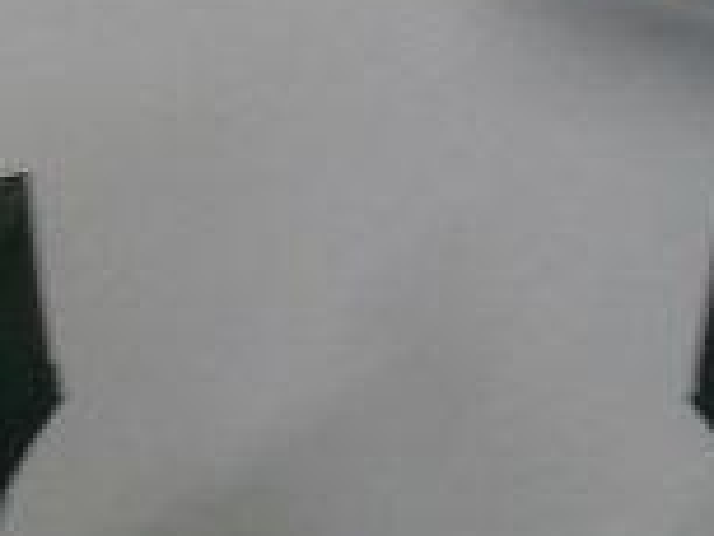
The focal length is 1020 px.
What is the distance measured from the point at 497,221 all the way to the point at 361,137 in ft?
0.096

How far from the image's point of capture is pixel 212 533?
0.141 m

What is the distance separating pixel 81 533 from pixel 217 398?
0.028 meters

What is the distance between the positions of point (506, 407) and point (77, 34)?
0.106 meters

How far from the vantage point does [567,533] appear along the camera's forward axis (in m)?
0.149

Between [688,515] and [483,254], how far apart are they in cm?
5.3

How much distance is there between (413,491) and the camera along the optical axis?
150 millimetres

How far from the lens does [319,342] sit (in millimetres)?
161

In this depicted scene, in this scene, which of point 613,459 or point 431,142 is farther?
point 431,142

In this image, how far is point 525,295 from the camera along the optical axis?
0.567ft

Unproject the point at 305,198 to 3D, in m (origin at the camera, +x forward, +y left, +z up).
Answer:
(0.177, 0.009, 0.012)

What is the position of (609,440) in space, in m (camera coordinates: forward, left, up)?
(0.159, -0.039, -0.027)

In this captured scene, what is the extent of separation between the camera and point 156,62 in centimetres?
19.0

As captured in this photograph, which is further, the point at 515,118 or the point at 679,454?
the point at 515,118

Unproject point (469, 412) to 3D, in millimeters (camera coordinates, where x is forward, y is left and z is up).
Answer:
(159, -17, -22)

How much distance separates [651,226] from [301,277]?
0.214ft

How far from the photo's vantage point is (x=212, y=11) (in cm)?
20.0

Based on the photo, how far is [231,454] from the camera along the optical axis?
0.149 metres

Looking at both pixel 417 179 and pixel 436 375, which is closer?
pixel 436 375

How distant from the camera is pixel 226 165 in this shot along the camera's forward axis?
17.9 centimetres

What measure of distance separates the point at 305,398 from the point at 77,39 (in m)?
0.086
